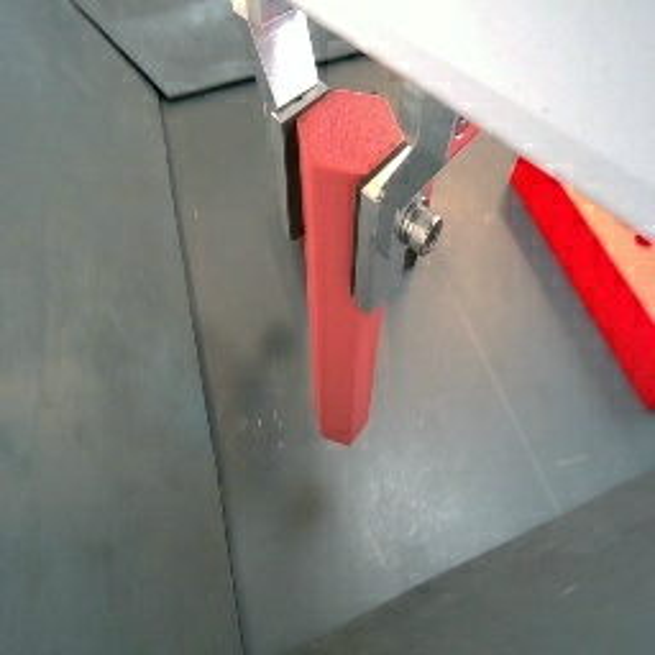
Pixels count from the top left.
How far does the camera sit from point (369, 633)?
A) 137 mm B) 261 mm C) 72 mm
B
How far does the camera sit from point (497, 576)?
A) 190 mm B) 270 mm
B
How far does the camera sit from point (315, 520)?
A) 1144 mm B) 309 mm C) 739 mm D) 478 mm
B
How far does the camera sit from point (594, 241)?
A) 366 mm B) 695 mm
A
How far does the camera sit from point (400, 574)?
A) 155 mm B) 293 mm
B
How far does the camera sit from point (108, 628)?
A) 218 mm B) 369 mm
A
